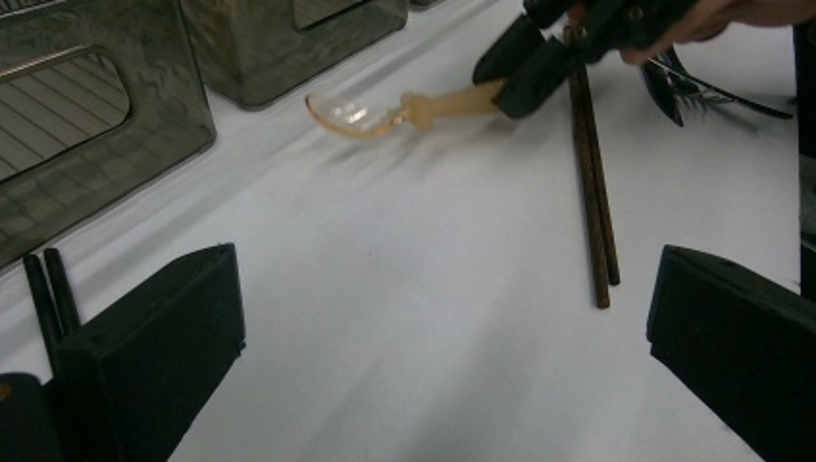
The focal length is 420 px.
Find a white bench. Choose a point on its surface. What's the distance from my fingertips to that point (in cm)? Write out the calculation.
Where the fingertips would meet: at (443, 259), depth ≈ 11.4 cm
White bench: at (405, 318), depth ≈ 15.8 cm
Forward = object depth − fingertip depth = 15.8 − 11.4 = 4.4 cm
Right of the fingertips ≈ -1.1 cm
Down from the fingertips ≈ 2.5 cm
Straight-line distance = √(forward² + right² + down²) = √(4.4² + (-1.1)² + 2.5²) = 5.2 cm
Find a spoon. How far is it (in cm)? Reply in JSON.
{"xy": [405, 108], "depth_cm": 21.0}
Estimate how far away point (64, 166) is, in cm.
14.9
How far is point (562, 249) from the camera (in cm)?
18.9
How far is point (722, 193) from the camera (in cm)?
22.7
